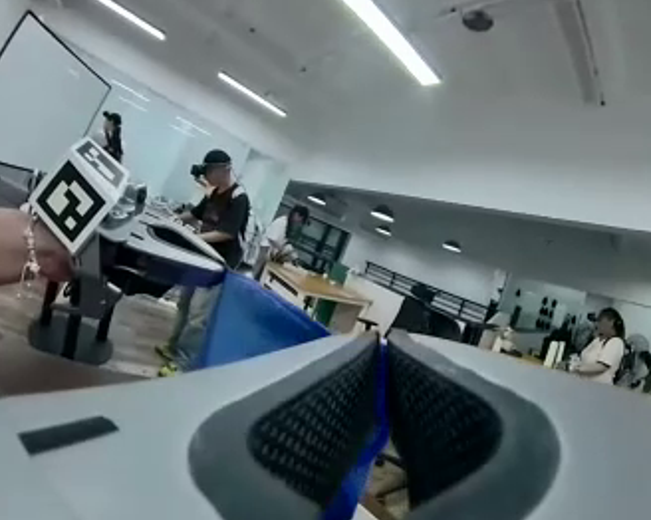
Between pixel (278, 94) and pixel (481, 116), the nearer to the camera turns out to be pixel (481, 116).
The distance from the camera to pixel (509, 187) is 8.1 feet.
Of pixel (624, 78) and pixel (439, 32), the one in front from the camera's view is pixel (624, 78).
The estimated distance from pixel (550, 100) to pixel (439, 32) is 4.4 feet.
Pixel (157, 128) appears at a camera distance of 14.6 feet.
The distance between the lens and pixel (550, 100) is 7.0 feet.
